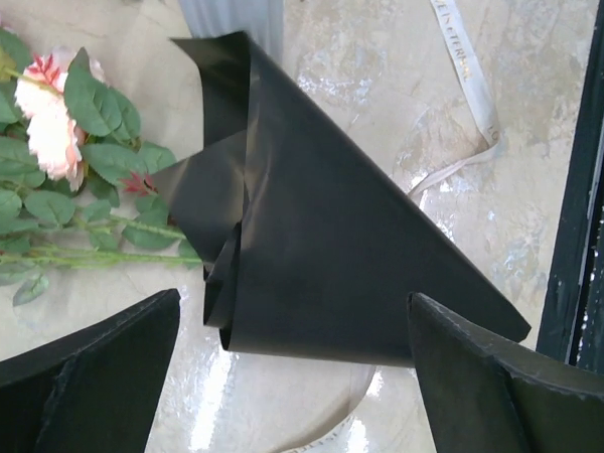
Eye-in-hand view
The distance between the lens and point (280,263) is 27.2 cm.
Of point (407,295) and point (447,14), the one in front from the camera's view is point (407,295).
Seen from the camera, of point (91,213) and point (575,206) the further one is point (575,206).
